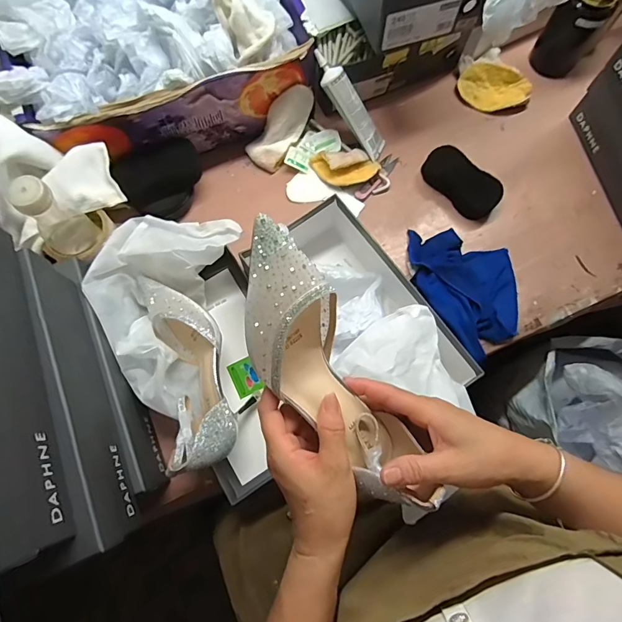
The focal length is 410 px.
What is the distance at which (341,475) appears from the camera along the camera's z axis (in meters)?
0.324

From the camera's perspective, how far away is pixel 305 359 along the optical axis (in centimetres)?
36.2

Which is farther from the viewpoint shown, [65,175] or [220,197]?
[220,197]

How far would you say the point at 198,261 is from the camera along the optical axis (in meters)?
0.525

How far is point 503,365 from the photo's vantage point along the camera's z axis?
791mm

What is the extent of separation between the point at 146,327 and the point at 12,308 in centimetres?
17.3

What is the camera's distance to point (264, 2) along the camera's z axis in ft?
1.887

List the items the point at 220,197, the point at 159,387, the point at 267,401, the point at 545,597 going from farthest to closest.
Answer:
the point at 220,197, the point at 159,387, the point at 267,401, the point at 545,597

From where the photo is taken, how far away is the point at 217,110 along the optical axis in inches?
23.19

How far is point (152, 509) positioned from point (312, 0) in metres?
0.781

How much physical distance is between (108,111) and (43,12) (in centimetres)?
15.7

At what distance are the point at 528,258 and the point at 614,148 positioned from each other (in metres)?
0.198

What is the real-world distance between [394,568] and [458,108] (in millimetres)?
684

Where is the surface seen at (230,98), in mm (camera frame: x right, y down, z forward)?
(-113, -298, 579)

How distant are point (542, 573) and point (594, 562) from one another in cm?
3.2

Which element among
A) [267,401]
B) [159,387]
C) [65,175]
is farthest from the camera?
[65,175]

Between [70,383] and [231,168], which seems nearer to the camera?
[70,383]

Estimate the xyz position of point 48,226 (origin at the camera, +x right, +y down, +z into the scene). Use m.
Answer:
(-0.331, -0.106, 0.520)

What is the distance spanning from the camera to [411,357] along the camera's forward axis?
1.448 ft

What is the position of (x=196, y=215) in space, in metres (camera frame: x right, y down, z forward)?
(-0.179, -0.149, 0.643)

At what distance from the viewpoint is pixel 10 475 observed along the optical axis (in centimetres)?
29.5

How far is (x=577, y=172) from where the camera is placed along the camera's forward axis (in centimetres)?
67.0

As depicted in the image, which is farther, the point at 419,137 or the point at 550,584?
the point at 419,137
